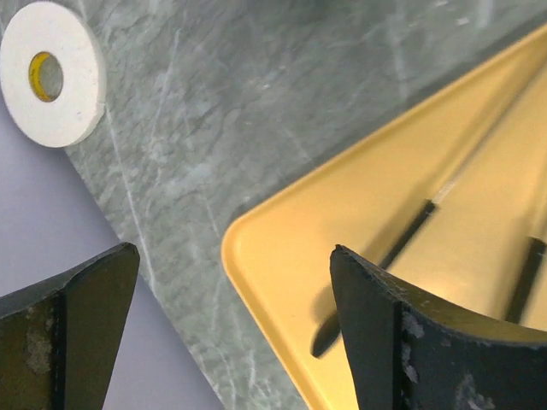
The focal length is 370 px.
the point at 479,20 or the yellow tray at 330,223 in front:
point at 479,20
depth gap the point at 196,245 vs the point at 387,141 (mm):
67
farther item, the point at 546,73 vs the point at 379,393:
point at 546,73
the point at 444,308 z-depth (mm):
87
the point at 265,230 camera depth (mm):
276
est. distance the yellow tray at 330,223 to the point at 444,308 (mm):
172
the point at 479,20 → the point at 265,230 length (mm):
182
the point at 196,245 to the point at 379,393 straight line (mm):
228
